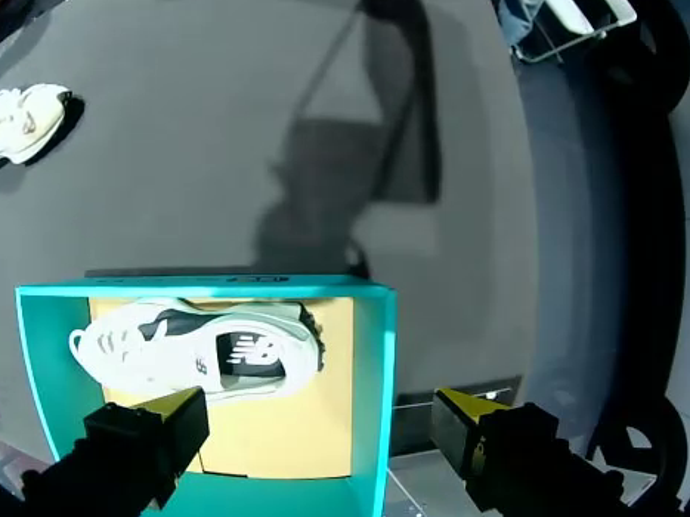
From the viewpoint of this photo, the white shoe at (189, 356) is 9.7 inches away.
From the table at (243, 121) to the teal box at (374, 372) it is 12.8 inches.
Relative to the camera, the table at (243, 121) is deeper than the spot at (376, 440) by 3.9 inches.
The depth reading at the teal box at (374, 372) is 10.4 inches.
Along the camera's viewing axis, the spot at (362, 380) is 12.4 inches out.
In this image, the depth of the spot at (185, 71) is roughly 13.3 inches.
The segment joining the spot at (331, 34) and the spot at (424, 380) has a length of 19.7 inches.
